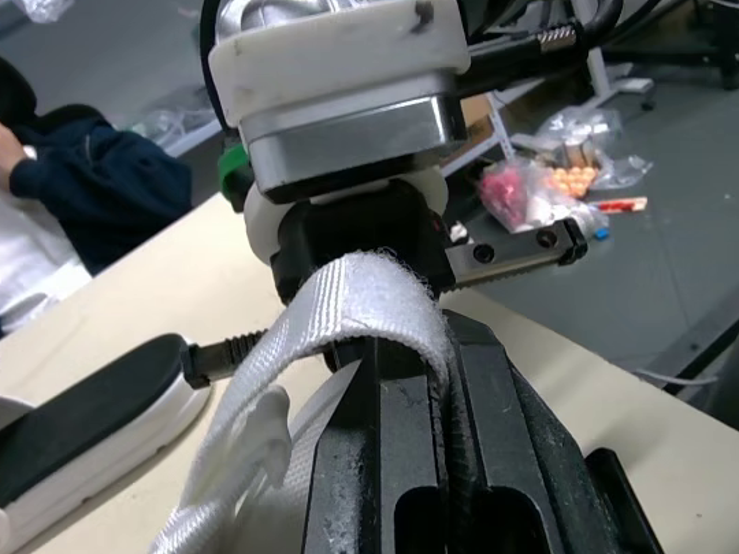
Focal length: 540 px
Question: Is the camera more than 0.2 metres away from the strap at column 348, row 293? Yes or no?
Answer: No.

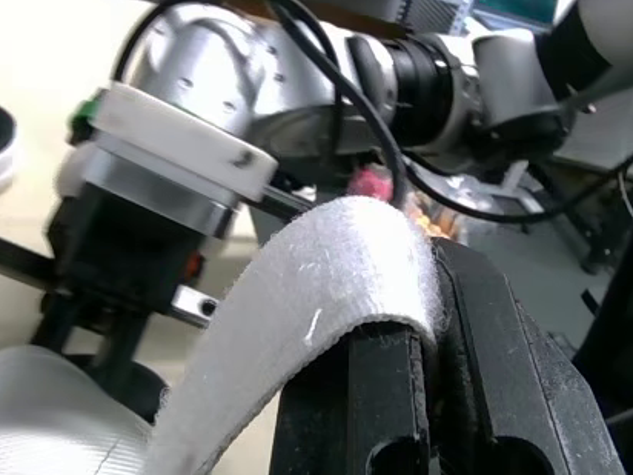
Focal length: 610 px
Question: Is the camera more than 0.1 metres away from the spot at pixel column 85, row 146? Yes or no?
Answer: Yes.

